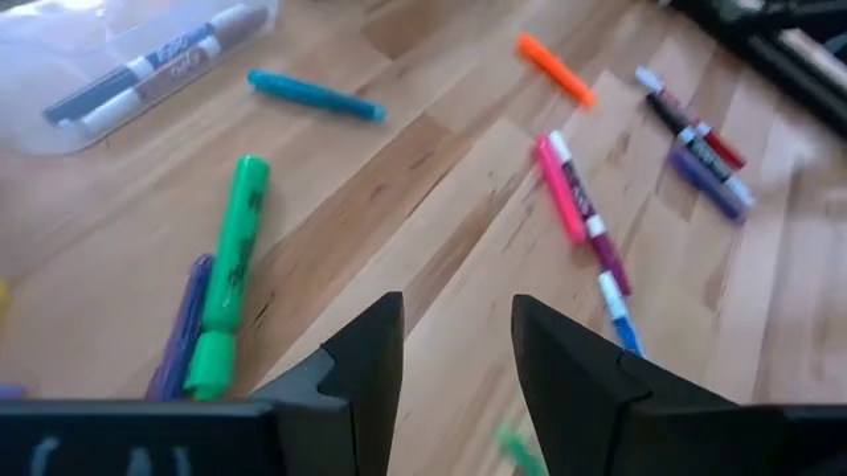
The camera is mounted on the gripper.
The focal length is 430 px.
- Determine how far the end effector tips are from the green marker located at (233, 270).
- 143 millimetres
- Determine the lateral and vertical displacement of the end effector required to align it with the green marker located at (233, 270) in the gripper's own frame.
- 104 millimetres to the left / 28 millimetres down
